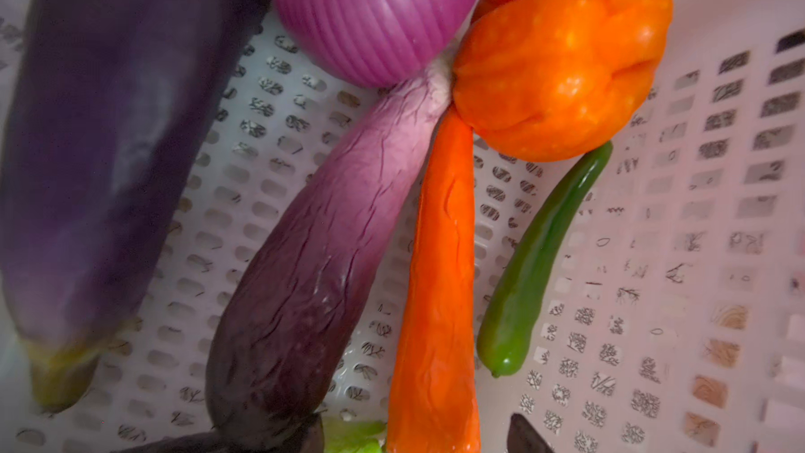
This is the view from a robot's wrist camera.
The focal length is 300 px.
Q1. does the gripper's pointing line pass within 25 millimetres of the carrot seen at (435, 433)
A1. yes

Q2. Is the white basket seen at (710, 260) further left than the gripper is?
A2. no

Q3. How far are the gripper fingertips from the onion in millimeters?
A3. The Euclidean distance from the gripper fingertips to the onion is 112 millimetres.

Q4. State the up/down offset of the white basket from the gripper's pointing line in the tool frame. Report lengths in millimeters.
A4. From the hand camera's perspective, the white basket is offset from the gripper centerline by 48 millimetres up.

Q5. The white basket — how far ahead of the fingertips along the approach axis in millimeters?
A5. Along the tool axis, the white basket sits beyond the tool tip by 14 millimetres.

